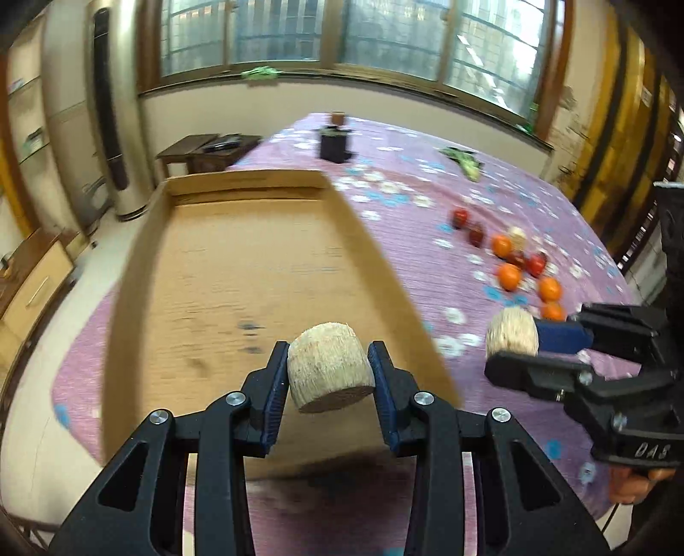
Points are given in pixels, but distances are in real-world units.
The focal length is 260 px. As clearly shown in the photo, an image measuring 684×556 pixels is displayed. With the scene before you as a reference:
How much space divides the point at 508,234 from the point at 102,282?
1754 millimetres

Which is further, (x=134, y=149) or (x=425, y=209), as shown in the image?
(x=134, y=149)

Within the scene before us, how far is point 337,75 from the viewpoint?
1075 millimetres

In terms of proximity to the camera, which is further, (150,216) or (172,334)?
(150,216)

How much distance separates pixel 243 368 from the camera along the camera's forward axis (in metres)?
0.161

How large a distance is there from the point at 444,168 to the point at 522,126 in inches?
48.10

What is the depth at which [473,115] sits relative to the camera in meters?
1.063

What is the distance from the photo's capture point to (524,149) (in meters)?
1.081

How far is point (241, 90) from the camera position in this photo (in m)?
1.178

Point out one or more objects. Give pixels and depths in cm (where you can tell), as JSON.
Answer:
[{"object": "dark box", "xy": [336, 143], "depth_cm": 41.0}, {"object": "dark side table", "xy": [205, 152], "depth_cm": 116.0}, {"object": "shallow cardboard tray", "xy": [240, 265], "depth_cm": 22.6}, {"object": "tall floor air conditioner", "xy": [113, 107]}, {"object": "pale beige trimmed coconut", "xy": [329, 370], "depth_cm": 9.4}]

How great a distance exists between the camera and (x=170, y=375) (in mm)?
145

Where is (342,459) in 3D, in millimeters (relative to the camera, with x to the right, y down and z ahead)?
(8, 107, 132)

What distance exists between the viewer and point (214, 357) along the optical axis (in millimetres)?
162

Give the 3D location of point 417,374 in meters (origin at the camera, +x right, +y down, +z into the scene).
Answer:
(0.063, 0.066, 0.172)

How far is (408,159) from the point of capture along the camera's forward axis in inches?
19.62

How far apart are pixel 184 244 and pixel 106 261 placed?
157.9 cm

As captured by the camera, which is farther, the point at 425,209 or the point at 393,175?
the point at 393,175

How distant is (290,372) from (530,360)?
10.3cm
